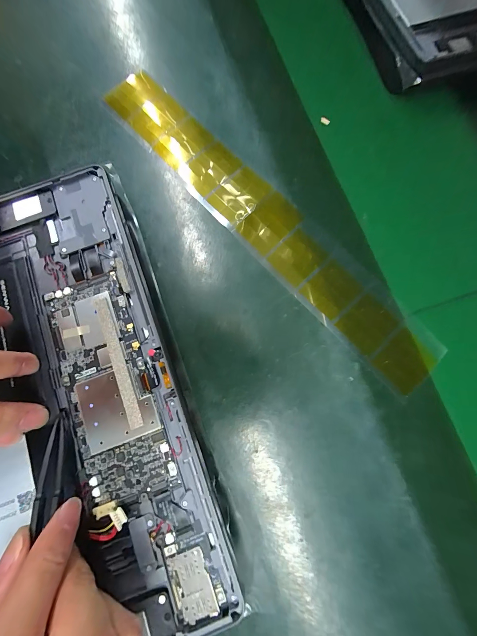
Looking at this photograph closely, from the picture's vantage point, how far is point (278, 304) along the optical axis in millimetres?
170

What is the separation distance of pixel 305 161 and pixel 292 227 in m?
0.059

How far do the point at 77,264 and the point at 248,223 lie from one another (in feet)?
0.383

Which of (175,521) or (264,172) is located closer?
(175,521)

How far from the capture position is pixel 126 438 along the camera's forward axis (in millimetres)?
132

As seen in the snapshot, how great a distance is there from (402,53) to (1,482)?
38.2 cm

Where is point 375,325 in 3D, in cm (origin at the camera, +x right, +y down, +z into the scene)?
(9.0, 0.5, 16.5)

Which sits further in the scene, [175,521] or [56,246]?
[56,246]

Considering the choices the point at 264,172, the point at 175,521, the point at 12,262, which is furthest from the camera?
the point at 264,172

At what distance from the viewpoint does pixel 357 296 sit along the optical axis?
169 millimetres

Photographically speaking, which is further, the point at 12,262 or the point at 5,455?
the point at 12,262

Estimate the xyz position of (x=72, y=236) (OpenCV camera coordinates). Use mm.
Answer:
(-103, -51, 156)

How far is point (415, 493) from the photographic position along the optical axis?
14.4cm

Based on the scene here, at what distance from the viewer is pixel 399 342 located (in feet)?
0.535

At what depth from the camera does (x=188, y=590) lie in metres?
0.118

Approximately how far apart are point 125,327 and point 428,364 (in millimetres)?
190

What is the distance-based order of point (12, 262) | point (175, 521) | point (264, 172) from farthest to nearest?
point (264, 172)
point (12, 262)
point (175, 521)

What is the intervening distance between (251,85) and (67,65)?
16.3cm

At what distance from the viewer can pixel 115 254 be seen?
152mm

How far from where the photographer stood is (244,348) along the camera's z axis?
0.167 m

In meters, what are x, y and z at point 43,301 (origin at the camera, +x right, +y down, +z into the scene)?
(-0.116, -0.010, 0.148)

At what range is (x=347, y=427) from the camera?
155 mm
